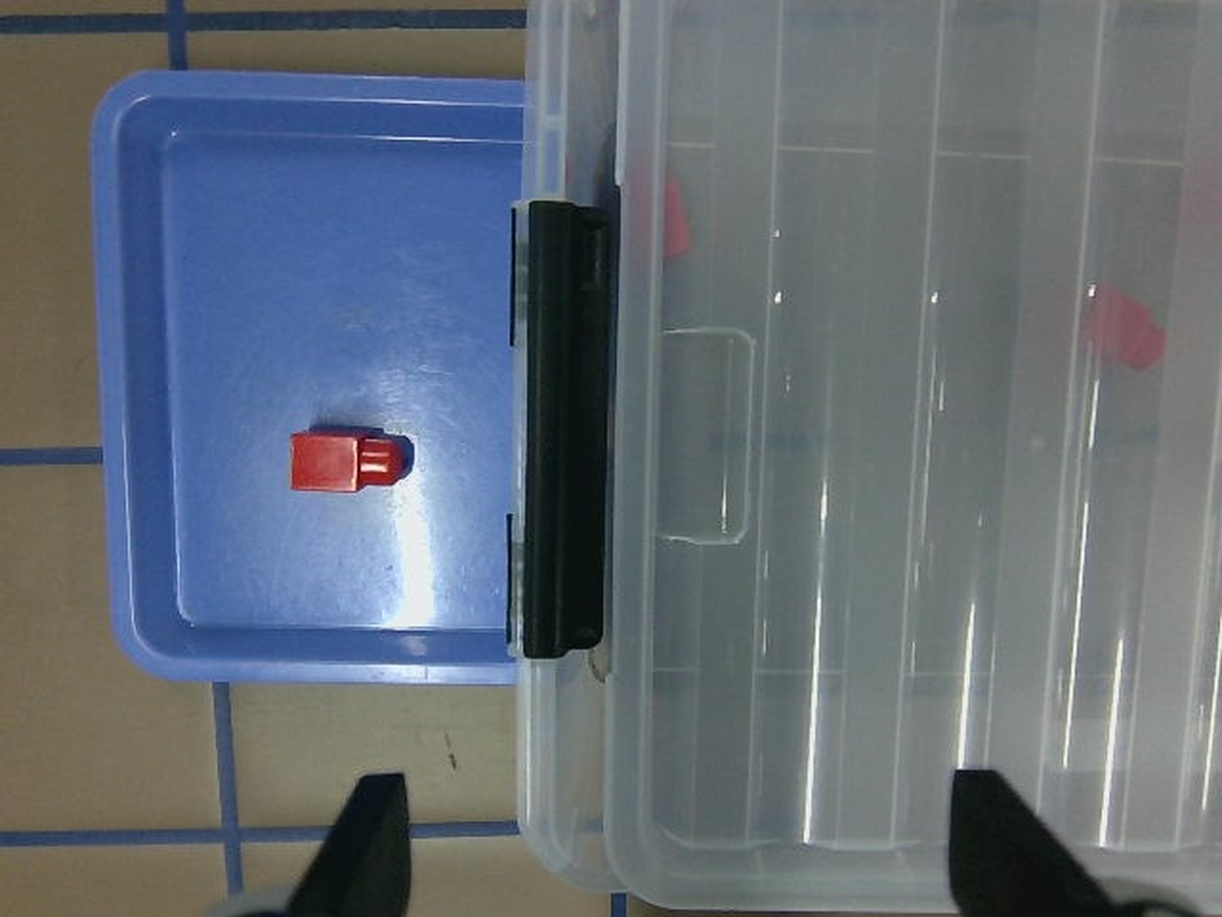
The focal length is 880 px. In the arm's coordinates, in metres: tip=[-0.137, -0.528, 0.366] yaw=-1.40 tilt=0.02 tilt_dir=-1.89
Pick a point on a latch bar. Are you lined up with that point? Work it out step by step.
Latch bar: at (562, 432)
Spot straight below the gripper: (623, 487)
Error right in the picture ≈ -0.028 m
Error up in the picture ≈ 0.048 m
Picture right, in the arm's axes = (cos(yaw), sin(yaw)) = (cos(-1.40), sin(-1.40)) = (0.170, -0.985)
Picture up, in the arm's axes = (-sin(yaw), cos(yaw)) = (0.985, 0.170)
Move = error right * picture right + error up * picture up = -0.028 * (0.170, -0.985) + 0.048 * (0.985, 0.170) = (0.043, 0.036) m
New position = tip + move = (-0.137, -0.528) + (0.043, 0.036) = (-0.094, -0.492) m
Length of the move = sqrt(0.043^2 + 0.036^2) = 0.056 m
Lined up (within 0.02 m)? 0.056 >= 0.02, so no
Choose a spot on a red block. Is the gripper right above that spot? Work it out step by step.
Red block: at (344, 461)
Spot straight below the gripper: (623, 487)
Error right in the picture ≈ -0.155 m
Error up in the picture ≈ 0.022 m
Picture right, in the arm's axes = (cos(yaw), sin(yaw)) = (cos(-1.40), sin(-1.40)) = (0.170, -0.985)
Picture up, in the arm's axes = (-sin(yaw), cos(yaw)) = (0.985, 0.170)
Move = error right * picture right + error up * picture up = -0.155 * (0.170, -0.985) + 0.022 * (0.985, 0.170) = (-0.005, 0.156) m
New position = tip + move = (-0.137, -0.528) + (-0.005, 0.156) = (-0.142, -0.372) m
Length of the move = sqrt((-0.005)^2 + 0.156^2) = 0.156 m
Lined up (within 0.02 m)? 0.156 >= 0.02, so no
